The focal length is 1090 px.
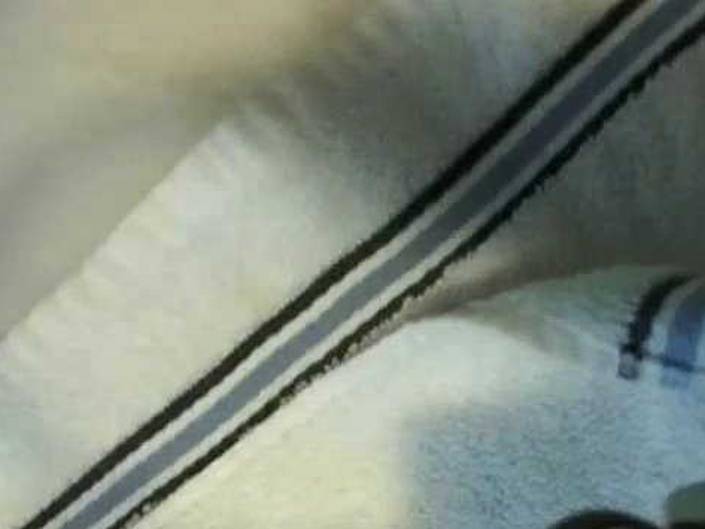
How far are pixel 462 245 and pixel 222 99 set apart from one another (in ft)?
0.20

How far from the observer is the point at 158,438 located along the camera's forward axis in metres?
0.26

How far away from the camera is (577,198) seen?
22.3 cm

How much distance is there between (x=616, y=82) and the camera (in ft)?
0.72

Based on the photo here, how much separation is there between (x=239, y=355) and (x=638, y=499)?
9.9cm

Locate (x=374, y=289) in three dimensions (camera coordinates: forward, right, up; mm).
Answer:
(238, 5, -5)

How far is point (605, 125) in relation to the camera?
0.22 meters

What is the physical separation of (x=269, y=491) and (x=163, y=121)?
8.4 centimetres

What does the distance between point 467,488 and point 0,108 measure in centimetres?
13.9

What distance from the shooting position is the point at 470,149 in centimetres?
22.8

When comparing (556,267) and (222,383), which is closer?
(556,267)

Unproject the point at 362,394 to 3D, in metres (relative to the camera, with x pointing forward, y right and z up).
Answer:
(0.232, 0.003, -0.027)

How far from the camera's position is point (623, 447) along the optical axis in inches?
7.52

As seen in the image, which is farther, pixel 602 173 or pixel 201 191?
pixel 201 191

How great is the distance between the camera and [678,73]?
217 millimetres

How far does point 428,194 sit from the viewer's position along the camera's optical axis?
0.23 m

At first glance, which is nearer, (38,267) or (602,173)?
(602,173)

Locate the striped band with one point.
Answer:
(450, 216)
